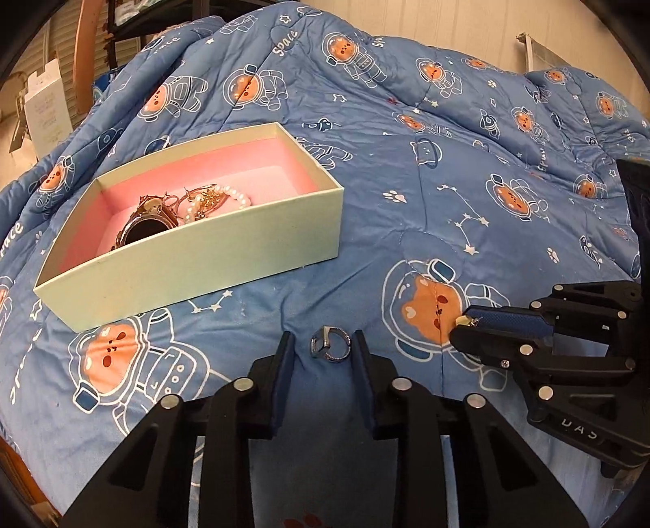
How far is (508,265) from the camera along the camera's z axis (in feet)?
0.559

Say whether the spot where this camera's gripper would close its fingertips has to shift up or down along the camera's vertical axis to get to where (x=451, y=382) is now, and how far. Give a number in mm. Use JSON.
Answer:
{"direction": "down", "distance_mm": 23}

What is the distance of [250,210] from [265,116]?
1.010 ft

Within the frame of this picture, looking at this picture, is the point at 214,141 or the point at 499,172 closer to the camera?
the point at 214,141

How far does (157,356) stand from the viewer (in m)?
0.103

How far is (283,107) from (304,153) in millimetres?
260

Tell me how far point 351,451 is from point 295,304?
0.080 metres

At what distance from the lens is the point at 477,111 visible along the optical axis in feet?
1.160

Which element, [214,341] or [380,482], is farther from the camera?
[214,341]

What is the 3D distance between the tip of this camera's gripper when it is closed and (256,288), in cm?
4.7

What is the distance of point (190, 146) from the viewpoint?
0.189m

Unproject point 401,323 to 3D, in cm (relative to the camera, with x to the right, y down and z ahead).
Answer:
(4.4, 2.8, 13.4)

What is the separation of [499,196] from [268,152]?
0.894 ft

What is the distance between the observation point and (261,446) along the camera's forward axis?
0.278ft

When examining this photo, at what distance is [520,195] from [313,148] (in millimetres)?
279

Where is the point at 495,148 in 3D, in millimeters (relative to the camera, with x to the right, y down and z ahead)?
(351, -257, 376)

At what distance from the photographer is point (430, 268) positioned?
165mm

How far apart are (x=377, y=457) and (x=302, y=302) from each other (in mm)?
88

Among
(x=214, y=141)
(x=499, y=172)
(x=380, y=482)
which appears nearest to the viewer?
(x=380, y=482)

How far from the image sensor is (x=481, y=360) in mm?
108

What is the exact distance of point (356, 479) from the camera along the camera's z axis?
77 mm

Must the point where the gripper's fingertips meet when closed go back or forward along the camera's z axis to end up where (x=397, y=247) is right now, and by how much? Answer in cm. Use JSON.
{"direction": "forward", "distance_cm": 4.2}

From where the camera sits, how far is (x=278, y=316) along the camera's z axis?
0.418 ft

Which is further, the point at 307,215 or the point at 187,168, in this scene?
the point at 187,168

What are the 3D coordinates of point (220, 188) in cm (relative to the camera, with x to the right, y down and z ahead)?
(-9.1, -7.5, 19.7)

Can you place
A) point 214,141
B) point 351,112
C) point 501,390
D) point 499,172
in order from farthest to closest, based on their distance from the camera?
point 351,112 → point 499,172 → point 214,141 → point 501,390

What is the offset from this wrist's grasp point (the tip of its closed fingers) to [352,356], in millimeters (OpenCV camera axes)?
(13, 5, -17)
